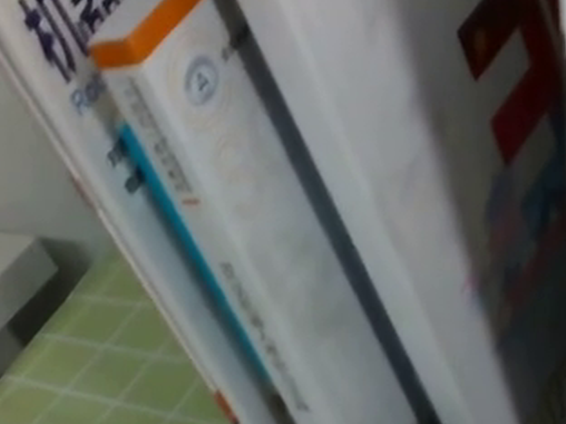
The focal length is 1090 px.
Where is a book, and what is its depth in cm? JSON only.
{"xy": [176, 53], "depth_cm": 29.2}
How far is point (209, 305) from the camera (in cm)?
36.2
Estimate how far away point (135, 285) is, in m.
0.697
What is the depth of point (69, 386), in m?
0.651
